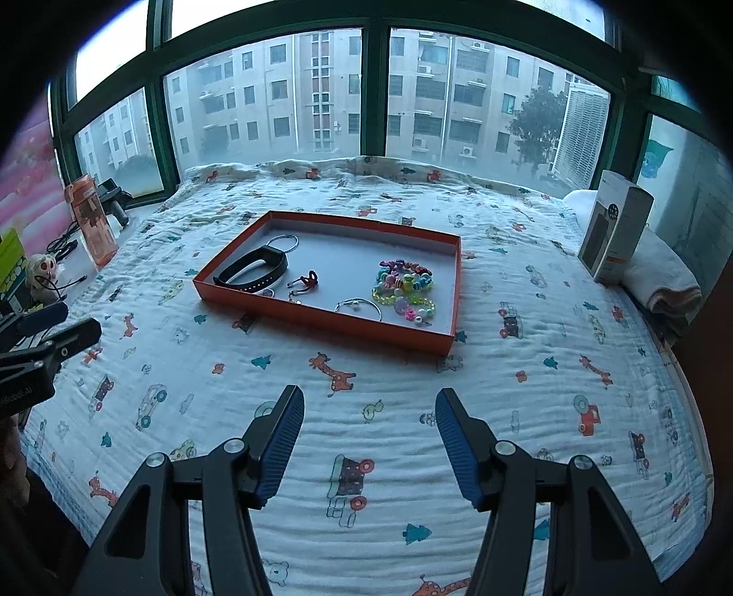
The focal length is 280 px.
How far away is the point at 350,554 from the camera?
0.136m

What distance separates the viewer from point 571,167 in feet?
1.663

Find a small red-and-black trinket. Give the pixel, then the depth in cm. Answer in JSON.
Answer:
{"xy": [308, 281], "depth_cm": 32.1}

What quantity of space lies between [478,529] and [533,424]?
0.340 ft

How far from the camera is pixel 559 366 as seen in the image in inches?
9.64

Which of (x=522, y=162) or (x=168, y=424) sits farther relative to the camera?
(x=522, y=162)

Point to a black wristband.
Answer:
(253,273)

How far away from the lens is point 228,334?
272 mm

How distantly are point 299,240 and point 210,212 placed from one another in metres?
0.263

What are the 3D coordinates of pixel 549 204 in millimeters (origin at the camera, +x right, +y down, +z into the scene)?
(417, -260, 513)

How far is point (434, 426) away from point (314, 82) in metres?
0.694

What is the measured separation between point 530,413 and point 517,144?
617 mm

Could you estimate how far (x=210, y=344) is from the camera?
0.858ft

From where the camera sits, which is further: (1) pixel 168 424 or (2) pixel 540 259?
(2) pixel 540 259

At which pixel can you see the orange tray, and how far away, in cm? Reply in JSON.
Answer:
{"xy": [320, 321], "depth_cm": 26.9}

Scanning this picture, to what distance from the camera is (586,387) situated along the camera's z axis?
22.3 cm

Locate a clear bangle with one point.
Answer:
(358, 306)

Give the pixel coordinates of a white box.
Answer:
(615, 225)

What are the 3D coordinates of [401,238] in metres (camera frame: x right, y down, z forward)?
(0.047, -0.112, 0.389)

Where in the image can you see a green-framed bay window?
(374,92)

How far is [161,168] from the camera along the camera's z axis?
0.575 m

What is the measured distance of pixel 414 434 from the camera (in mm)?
203

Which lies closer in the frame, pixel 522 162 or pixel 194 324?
pixel 194 324
